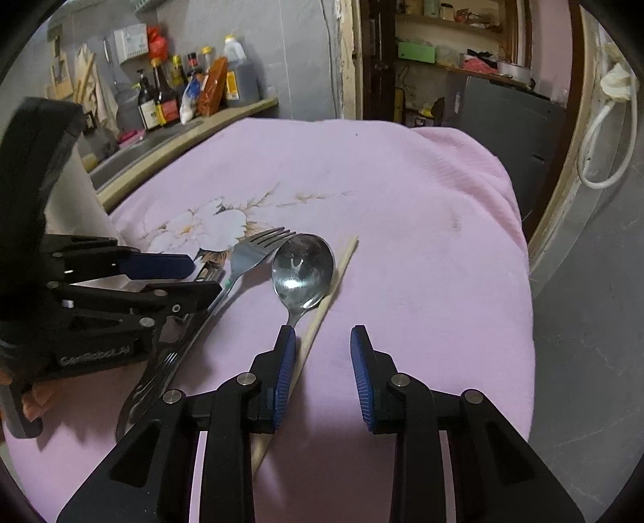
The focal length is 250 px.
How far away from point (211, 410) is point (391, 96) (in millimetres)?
1587

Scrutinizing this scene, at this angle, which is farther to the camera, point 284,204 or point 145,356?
point 284,204

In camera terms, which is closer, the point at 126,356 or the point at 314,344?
the point at 126,356

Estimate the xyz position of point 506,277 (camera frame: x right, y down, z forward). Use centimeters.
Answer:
(13.4, 0.6, 14.0)

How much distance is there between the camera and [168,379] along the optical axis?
0.118 meters

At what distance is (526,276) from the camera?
142 millimetres

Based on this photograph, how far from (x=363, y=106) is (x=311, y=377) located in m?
0.771

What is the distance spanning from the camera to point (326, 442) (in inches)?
3.65

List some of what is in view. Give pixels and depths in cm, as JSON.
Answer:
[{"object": "chopstick", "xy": [326, 306], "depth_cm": 14.2}]

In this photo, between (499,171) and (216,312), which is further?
(499,171)

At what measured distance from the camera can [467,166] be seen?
216 mm

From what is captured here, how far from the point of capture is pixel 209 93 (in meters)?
0.540

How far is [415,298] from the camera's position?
0.460 ft

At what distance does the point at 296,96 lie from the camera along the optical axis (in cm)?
61.5

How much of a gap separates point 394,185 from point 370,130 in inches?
5.67

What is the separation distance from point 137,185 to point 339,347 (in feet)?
1.502

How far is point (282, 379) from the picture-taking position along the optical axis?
0.270 ft

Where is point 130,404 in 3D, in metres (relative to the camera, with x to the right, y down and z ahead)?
(-0.117, 0.084, 0.101)
